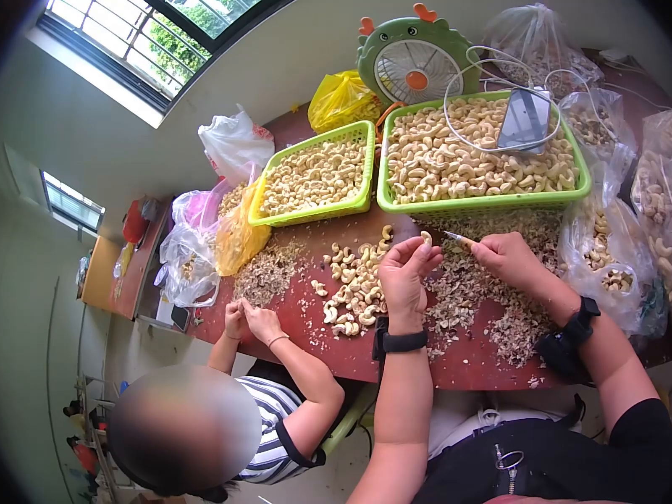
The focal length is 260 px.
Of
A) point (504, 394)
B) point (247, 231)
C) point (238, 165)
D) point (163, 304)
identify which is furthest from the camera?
point (163, 304)

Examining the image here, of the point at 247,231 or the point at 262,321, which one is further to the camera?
the point at 247,231

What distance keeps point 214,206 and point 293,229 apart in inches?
18.23

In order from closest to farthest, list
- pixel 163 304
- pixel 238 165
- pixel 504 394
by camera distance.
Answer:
1. pixel 504 394
2. pixel 238 165
3. pixel 163 304

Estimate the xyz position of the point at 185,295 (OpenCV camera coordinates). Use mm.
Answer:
(-463, 126, 686)

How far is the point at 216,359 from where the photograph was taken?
56.1 cm

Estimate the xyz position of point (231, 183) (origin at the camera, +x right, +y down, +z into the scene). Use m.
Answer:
(-0.377, -0.249, 0.855)

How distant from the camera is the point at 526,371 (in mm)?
262

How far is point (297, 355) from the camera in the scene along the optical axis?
42.5cm

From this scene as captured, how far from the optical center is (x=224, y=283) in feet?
2.388

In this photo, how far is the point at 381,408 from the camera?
0.314 metres

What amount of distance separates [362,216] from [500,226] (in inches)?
11.21

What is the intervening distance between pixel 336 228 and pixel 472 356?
1.235 ft

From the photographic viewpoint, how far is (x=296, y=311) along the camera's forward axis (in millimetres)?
530

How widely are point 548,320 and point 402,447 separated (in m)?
0.272

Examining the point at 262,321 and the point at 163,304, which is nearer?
the point at 262,321

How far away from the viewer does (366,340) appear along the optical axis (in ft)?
1.388

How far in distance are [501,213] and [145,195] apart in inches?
89.03

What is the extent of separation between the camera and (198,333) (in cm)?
73.4

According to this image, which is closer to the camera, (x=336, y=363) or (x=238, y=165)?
(x=336, y=363)

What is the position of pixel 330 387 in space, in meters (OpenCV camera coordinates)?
(-0.012, 0.231, 0.398)

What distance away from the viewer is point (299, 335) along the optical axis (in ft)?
1.652

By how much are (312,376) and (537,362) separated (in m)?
0.363
